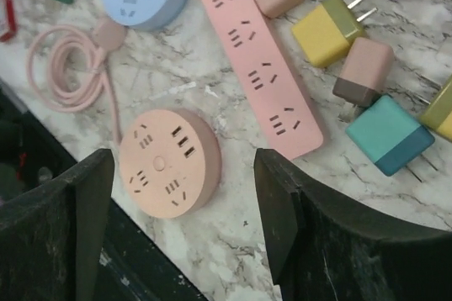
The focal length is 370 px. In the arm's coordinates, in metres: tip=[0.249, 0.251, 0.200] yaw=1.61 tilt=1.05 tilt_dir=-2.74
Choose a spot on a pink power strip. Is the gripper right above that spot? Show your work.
Pink power strip: pixel (294, 129)
Going straight down, the gripper lands at: (301, 145)
Offset right in the image: about -0.005 m
Offset up in the image: about 0.013 m
Image right, in the arm's axes = (cos(yaw), sin(yaw)) = (cos(1.61), sin(1.61)) = (-0.039, 0.999)
Image up, in the arm's axes = (-sin(yaw), cos(yaw)) = (-0.999, -0.039)
Move = offset right * image right + offset up * image up = -0.005 * (-0.039, 0.999) + 0.013 * (-0.999, -0.039) = (-0.013, -0.006) m
Target = tip + move = (0.249, 0.251) + (-0.013, -0.006) = (0.236, 0.245) m
Distance to move = sqrt((-0.013)^2 + (-0.006)^2) = 0.014 m
Lined up (within 0.02 m)? 0.014 < 0.02, so yes
